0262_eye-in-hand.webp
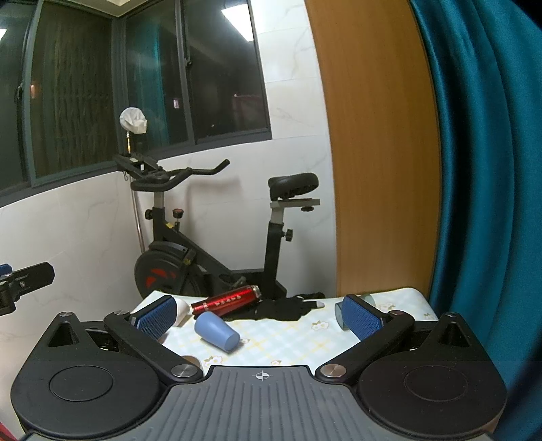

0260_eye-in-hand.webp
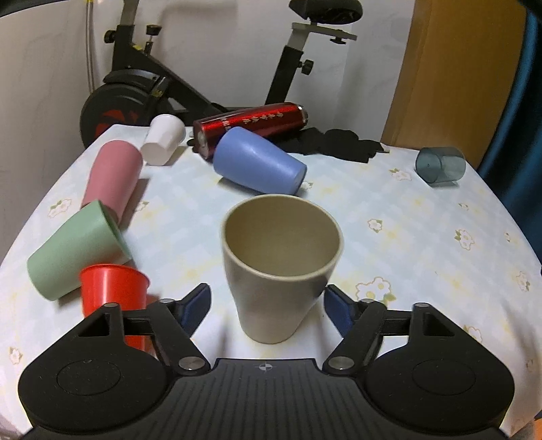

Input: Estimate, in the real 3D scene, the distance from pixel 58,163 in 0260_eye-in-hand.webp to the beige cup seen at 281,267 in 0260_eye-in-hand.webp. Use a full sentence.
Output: Measured in 3D, the distance from pixel 58,163 in 0260_eye-in-hand.webp to the beige cup seen at 281,267 in 0260_eye-in-hand.webp is 1057 mm.
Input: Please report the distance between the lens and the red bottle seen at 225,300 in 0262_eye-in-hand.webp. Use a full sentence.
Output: From where the picture was taken, the red bottle seen at 225,300 in 0262_eye-in-hand.webp is about 660 mm away.
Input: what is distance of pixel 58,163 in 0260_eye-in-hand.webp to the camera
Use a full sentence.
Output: From where the picture was taken, pixel 58,163 in 0260_eye-in-hand.webp is about 727 mm away.
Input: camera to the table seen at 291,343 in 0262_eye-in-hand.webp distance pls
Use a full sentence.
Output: The picture puts the table seen at 291,343 in 0262_eye-in-hand.webp at a depth of 548 mm.
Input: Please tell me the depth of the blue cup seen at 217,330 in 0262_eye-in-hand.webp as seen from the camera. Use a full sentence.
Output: The distance between the lens and the blue cup seen at 217,330 in 0262_eye-in-hand.webp is 540 mm.
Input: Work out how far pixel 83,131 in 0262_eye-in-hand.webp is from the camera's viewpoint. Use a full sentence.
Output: Seen from the camera, pixel 83,131 in 0262_eye-in-hand.webp lies at a depth of 1164 mm.
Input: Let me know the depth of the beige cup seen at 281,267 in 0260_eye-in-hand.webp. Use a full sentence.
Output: The camera is separated from the beige cup seen at 281,267 in 0260_eye-in-hand.webp by 173 mm.
